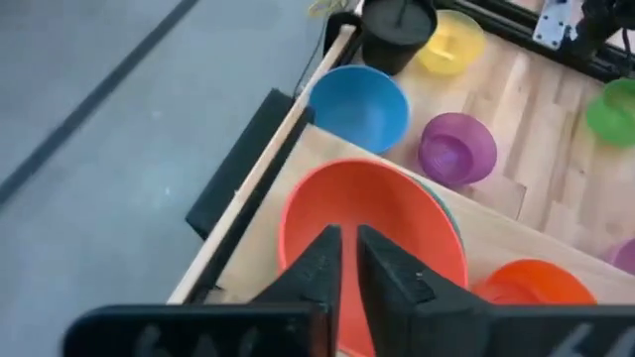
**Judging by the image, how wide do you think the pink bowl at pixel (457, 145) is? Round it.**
0.11 meters

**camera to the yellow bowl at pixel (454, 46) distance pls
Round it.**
0.59 meters

